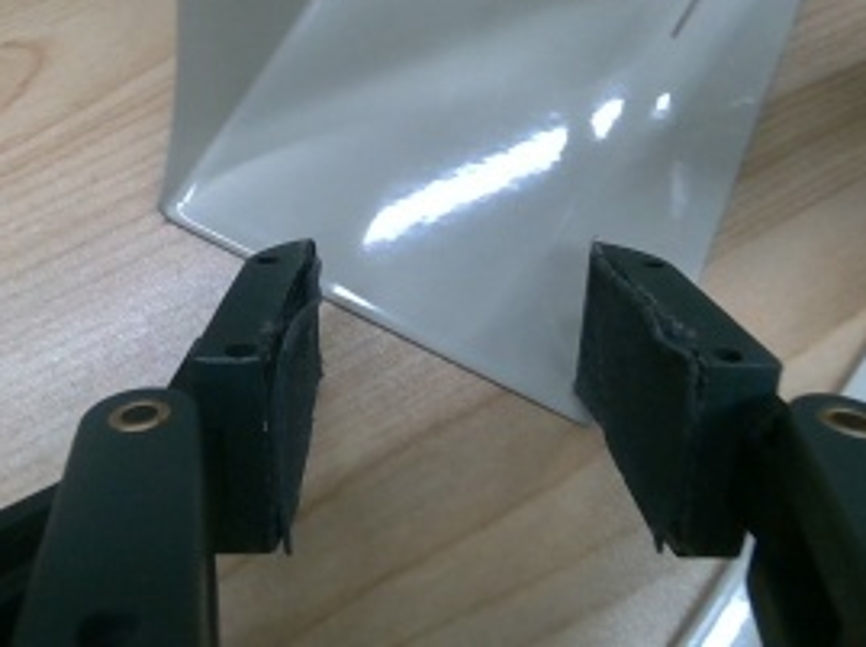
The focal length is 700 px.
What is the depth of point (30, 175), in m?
0.120
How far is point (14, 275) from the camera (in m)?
0.114
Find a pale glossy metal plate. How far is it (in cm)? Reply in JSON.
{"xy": [478, 43], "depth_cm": 13.3}
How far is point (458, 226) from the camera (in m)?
0.119
